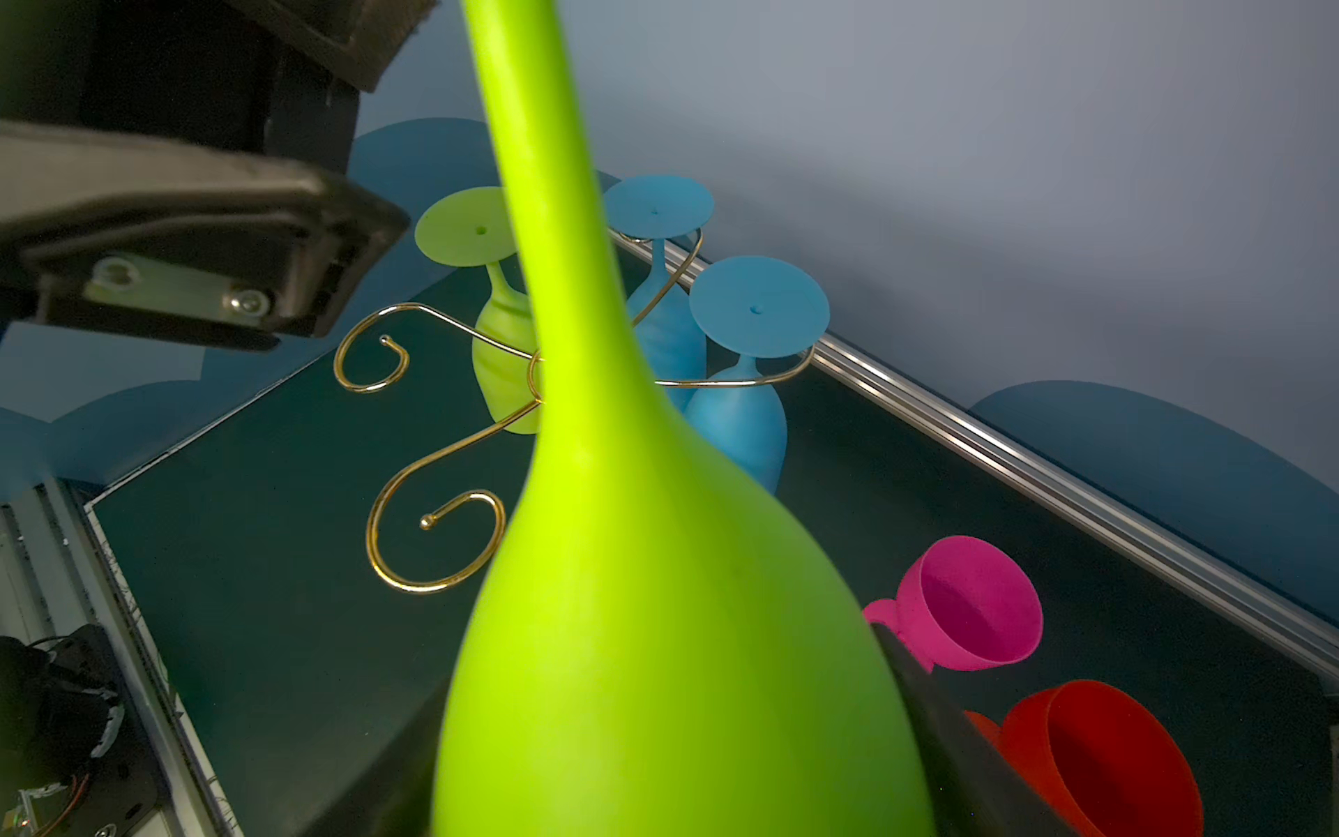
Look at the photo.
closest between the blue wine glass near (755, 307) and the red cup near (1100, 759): blue wine glass
